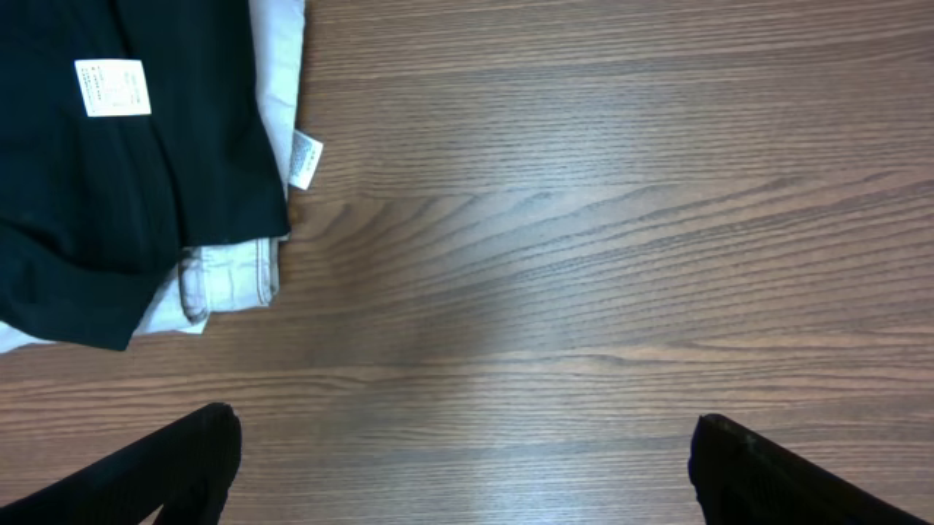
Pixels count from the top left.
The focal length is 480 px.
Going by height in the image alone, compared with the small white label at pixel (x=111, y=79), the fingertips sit lower.
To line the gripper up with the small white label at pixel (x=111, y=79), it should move 17.5 centimeters to the left and 5.3 centimeters up.
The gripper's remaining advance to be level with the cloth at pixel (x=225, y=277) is 18.4 centimeters.
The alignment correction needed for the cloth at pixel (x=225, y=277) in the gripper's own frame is 14.8 centimeters to the left and 6.2 centimeters down.
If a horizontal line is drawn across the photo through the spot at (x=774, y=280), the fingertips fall below it.
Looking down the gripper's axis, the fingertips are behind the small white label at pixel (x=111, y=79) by 17.5 centimeters.
